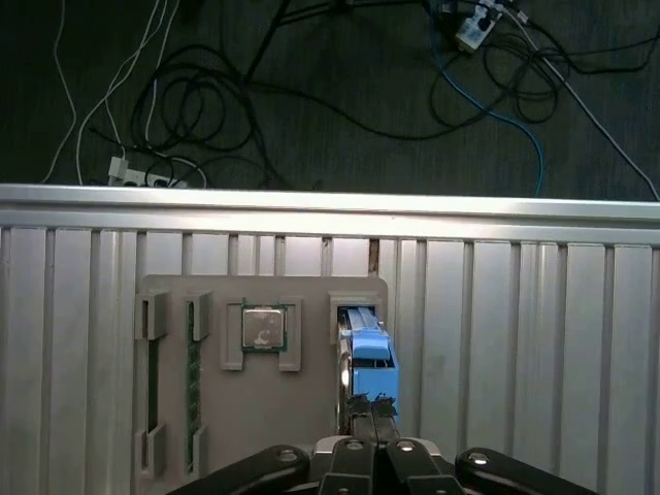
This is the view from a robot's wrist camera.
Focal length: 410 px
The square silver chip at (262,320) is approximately 1.3 inches in width.
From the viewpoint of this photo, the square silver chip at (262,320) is 12.7 inches away.
